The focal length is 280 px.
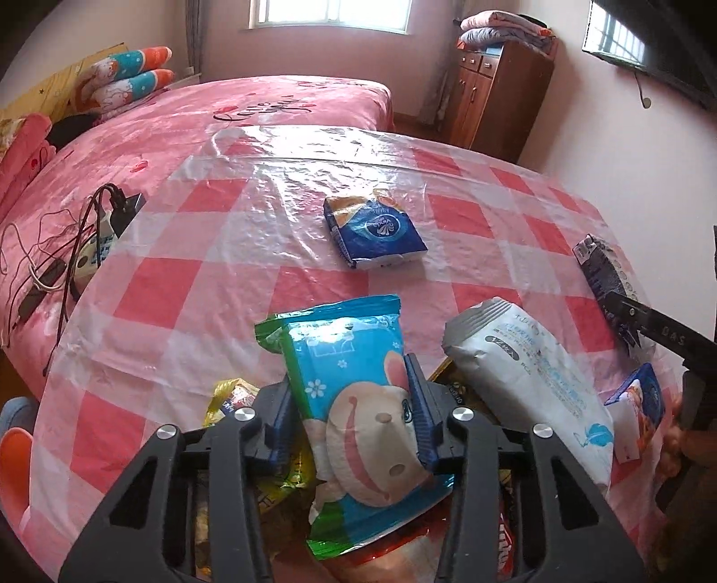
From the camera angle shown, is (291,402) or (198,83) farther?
(198,83)

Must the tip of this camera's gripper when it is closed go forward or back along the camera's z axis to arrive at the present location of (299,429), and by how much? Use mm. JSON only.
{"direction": "back", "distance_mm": 43}

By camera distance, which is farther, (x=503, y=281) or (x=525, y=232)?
(x=525, y=232)

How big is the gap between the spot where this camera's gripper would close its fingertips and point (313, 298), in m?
0.050

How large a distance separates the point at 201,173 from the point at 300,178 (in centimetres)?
11.3

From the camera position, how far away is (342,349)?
0.100 metres

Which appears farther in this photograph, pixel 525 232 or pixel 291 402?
pixel 525 232

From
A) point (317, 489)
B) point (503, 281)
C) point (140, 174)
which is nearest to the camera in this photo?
point (317, 489)

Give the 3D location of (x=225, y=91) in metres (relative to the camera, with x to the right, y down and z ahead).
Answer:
(-0.600, -0.939, 0.921)

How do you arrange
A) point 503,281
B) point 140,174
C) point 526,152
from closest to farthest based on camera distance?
1. point 503,281
2. point 140,174
3. point 526,152

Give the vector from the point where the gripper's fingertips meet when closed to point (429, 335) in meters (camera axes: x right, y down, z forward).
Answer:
(0.043, -0.010, 0.022)

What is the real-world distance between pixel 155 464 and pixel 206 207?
21.1 cm

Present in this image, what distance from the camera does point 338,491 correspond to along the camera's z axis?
7.4 centimetres

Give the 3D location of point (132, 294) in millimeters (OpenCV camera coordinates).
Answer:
(-152, 1, 144)

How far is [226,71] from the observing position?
1.759 metres

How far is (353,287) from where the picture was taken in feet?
0.553

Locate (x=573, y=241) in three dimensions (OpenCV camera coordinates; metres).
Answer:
(0.258, -0.061, 0.244)

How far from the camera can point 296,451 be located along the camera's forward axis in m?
0.083

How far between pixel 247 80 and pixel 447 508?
1756 millimetres

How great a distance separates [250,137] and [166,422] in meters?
0.338

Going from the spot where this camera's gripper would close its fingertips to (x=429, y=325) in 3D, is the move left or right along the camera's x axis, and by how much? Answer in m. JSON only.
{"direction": "right", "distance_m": 0.044}

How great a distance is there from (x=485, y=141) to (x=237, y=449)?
1647 mm

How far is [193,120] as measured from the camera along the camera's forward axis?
615 millimetres

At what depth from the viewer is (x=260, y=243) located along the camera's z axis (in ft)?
0.604

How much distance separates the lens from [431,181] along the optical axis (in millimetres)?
265

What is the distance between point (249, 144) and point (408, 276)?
0.860 feet

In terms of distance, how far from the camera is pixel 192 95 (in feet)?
3.077
